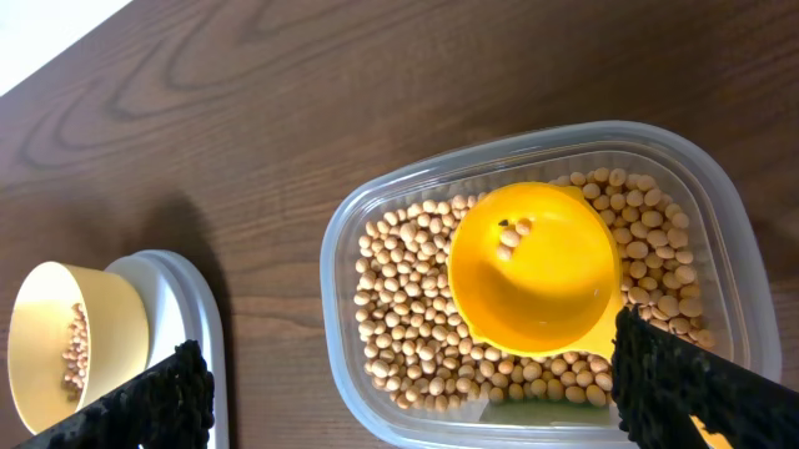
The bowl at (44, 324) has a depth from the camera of 31.3 cm.
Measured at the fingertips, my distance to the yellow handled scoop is 10.1 cm.
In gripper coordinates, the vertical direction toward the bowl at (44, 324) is down.
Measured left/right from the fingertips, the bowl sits 27.5 cm left.
